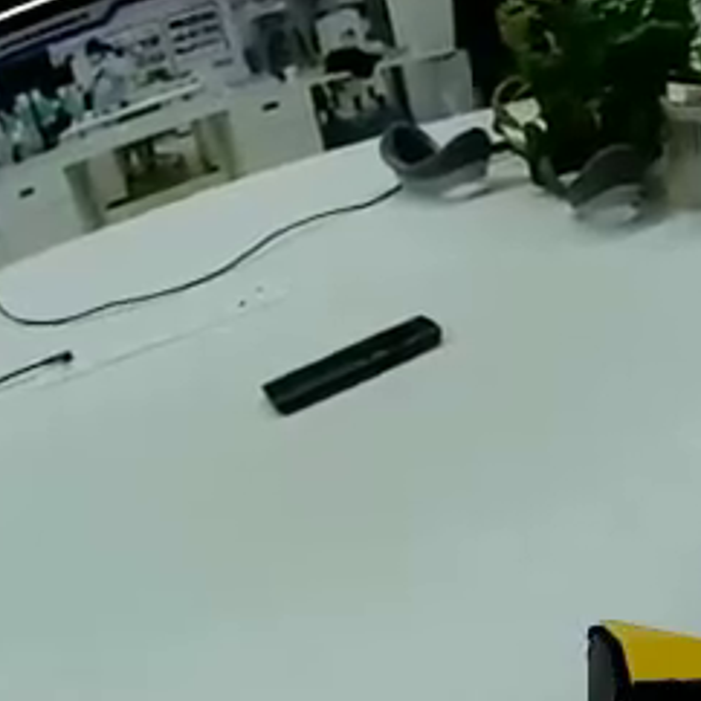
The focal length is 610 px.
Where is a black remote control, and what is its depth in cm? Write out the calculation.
Pixel: (404, 343)
Edges: (272, 401), (438, 326)
Apparent size = sqrt((438 - 272)^2 + (401 - 326)^2) = 182 px
Real size ≈ 14.9 cm
Depth = focal length * real size / apparent size = 610 * 14.9 / 182 = 49.9 cm
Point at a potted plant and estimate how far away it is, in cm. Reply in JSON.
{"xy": [618, 56], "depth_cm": 56.3}
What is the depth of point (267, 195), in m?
1.025
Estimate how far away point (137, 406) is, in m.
0.527
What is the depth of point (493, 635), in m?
0.250
